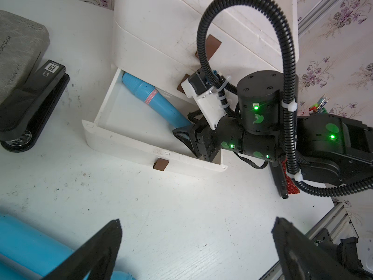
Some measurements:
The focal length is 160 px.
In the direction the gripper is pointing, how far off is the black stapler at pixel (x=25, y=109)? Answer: Roughly 15.0 centimeters ahead of the tips.
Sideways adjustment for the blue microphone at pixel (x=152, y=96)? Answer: 9.5 centimeters to the left.
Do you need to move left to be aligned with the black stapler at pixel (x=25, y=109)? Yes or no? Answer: yes
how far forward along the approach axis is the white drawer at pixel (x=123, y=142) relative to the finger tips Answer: I'd say 15.3 centimeters.
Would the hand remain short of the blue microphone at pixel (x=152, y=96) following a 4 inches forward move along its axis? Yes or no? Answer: yes
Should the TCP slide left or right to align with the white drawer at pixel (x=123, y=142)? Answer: Left for the white drawer at pixel (x=123, y=142).
